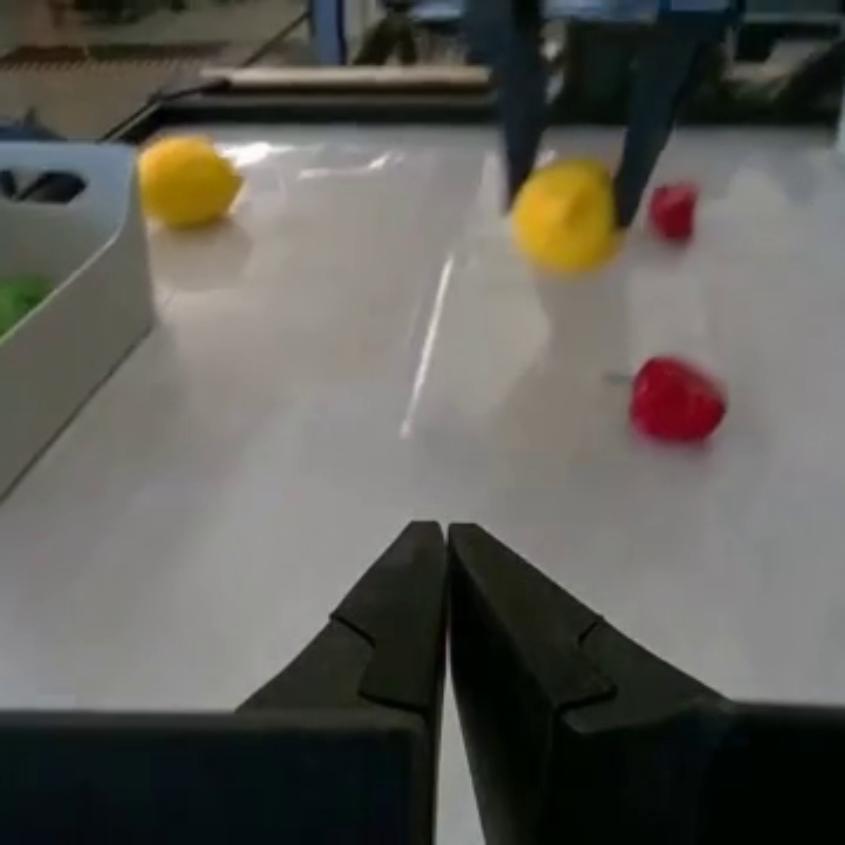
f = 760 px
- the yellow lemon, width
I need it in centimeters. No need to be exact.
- 4 centimeters
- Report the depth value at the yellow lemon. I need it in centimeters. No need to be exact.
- 30 centimeters
